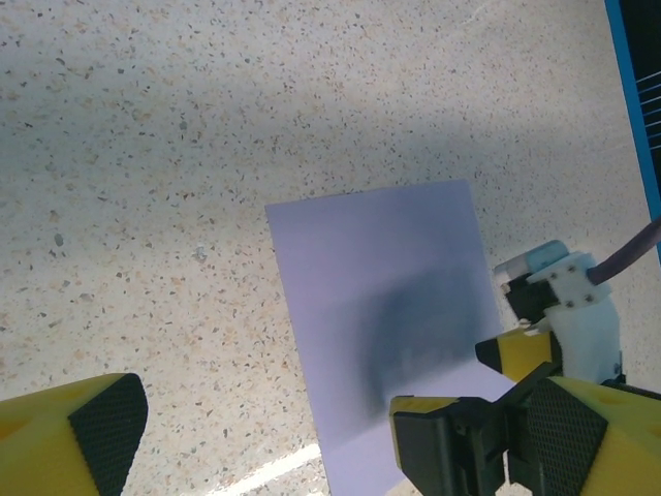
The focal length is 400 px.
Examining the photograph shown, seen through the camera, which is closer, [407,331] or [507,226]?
[407,331]

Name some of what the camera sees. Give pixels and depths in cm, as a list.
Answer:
- paper (373, 300): 27.6 cm

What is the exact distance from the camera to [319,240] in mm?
258

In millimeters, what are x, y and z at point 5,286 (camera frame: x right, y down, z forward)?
(-138, 17, 168)

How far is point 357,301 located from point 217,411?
11.0 cm

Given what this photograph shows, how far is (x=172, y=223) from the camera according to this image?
210mm

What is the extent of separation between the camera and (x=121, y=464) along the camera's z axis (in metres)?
0.08

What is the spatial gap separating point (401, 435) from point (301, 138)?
0.19m

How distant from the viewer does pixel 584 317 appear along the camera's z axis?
0.19m

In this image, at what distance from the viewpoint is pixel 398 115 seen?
31.4 cm

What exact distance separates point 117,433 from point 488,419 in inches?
6.39

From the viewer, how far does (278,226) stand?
0.24m

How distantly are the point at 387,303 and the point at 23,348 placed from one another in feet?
0.67

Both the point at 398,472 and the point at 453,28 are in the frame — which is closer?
the point at 398,472

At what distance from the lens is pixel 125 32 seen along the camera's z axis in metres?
0.21

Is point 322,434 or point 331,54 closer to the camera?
point 322,434

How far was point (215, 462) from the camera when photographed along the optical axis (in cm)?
20.5

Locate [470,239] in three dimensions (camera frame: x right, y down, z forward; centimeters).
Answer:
(11.9, -0.7, 34.3)
